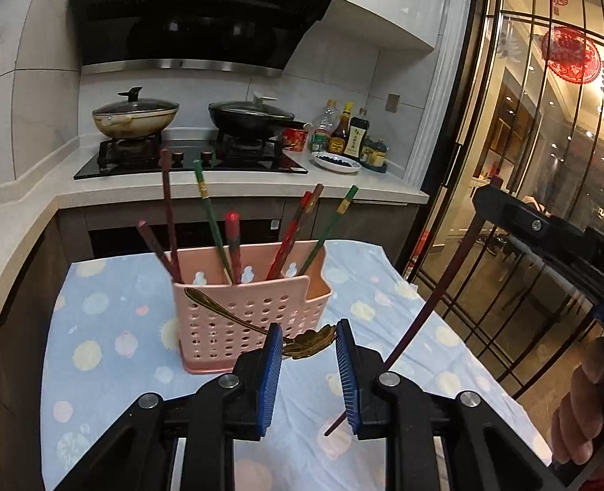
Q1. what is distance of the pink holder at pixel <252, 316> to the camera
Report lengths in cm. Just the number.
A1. 27.3

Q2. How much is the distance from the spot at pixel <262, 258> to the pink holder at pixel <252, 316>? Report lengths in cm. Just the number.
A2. 7.3

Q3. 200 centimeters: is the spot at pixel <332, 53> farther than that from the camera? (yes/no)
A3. no

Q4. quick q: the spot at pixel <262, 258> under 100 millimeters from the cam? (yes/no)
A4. no

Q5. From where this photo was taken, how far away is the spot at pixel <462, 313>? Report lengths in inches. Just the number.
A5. 39.1

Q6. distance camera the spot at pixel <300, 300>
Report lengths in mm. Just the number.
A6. 293

